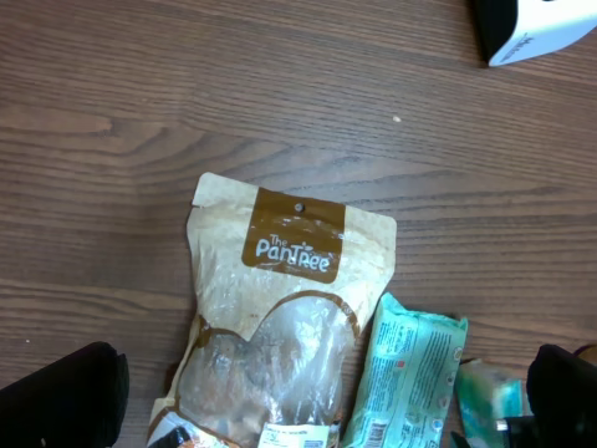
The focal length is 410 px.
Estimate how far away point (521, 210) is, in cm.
34.9
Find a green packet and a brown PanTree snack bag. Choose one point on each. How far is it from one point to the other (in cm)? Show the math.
Green packet: at (417, 342), depth ≈ 30.4 cm
Brown PanTree snack bag: at (295, 254), depth ≈ 28.7 cm
Difference across the image ≈ 11.4 cm
Depth difference = 30.4 - 28.7 = 1.7 cm
Total distance = √(difference across the image² + depth difference²) = √(11.4² + 1.7²) = 11.5 cm
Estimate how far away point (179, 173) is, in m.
0.30
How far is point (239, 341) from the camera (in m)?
0.27
